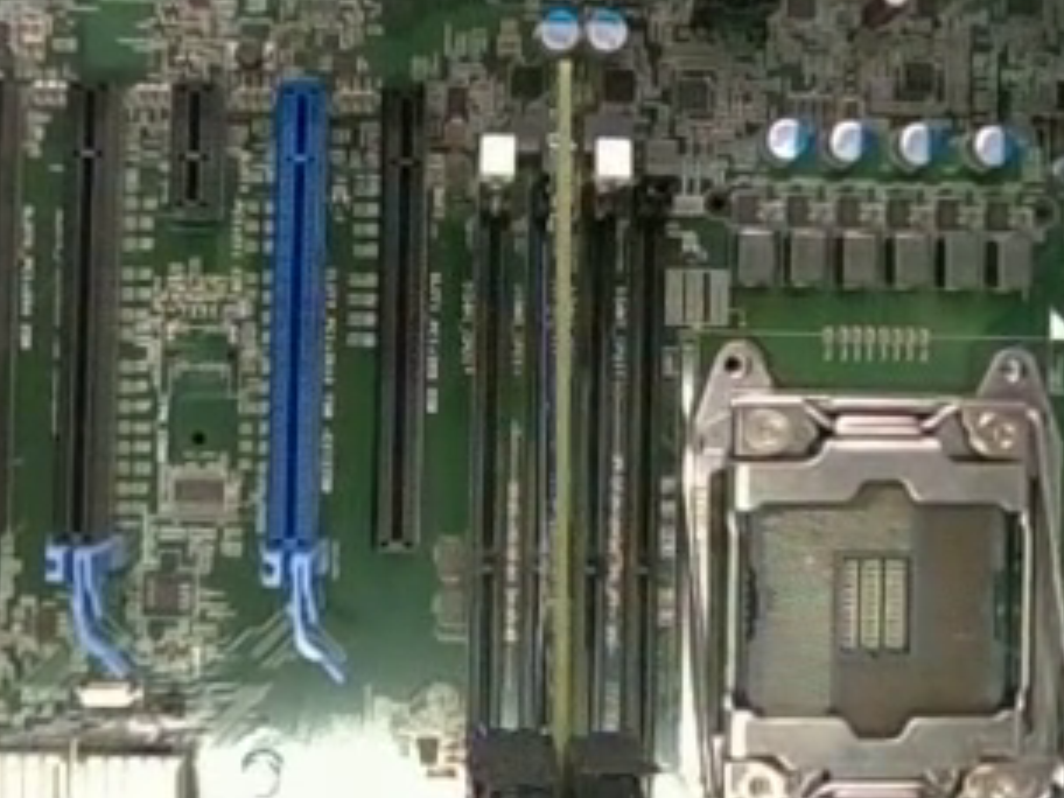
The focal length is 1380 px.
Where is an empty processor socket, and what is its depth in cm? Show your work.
Position in the image: (869, 593)
Opposite edges: (719, 586), (1058, 586)
Span in the image = 1058 − 719 = 339 px
Actual span ≈ 6.9 cm
Depth = focal length × actual span / span in the image = 1380 × 6.9 / 339 = 28.1 cm
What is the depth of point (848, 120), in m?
0.272
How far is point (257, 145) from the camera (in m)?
0.276
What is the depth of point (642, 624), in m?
0.273
